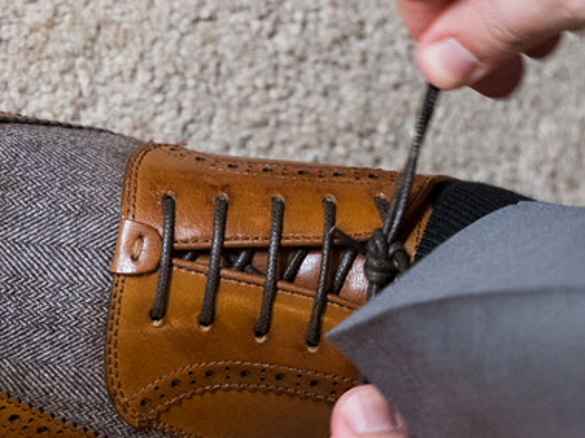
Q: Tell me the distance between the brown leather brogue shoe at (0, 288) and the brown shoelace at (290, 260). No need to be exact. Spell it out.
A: Eight centimetres
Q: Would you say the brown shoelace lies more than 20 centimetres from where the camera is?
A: Yes
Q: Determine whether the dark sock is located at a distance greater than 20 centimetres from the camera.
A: Yes
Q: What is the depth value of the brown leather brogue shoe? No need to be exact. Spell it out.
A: Thirty-eight centimetres
